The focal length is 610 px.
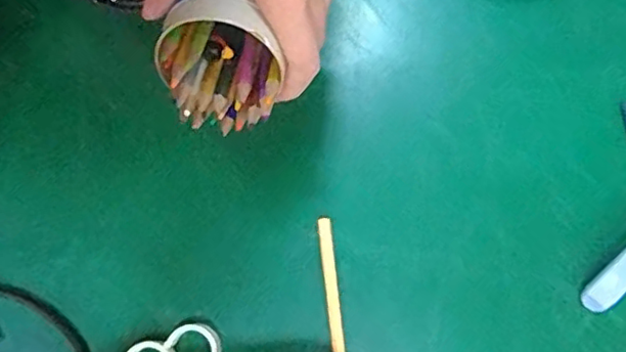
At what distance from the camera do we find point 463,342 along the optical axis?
378mm

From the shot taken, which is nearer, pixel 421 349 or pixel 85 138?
pixel 421 349

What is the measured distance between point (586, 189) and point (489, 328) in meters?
0.110

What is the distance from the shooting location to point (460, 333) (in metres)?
0.379

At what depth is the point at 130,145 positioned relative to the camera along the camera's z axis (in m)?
0.417

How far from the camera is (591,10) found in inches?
16.34

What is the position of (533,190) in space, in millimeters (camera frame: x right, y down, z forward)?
(143, 10, 395)

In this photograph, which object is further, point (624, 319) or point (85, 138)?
point (85, 138)

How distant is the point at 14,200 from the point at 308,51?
0.236 m

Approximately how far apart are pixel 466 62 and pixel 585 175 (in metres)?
0.107

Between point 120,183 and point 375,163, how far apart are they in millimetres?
169

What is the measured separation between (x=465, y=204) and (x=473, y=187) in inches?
0.47

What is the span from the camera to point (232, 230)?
401 millimetres

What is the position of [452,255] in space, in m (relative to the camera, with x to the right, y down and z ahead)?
(0.088, 0.050, 0.389)

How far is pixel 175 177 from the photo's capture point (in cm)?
41.2

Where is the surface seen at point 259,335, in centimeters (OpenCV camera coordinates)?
(-3.2, 9.6, 38.5)

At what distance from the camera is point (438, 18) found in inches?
16.59

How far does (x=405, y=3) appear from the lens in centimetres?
42.4

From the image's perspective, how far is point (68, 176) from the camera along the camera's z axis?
41.4 cm

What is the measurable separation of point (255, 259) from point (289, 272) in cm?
2.4
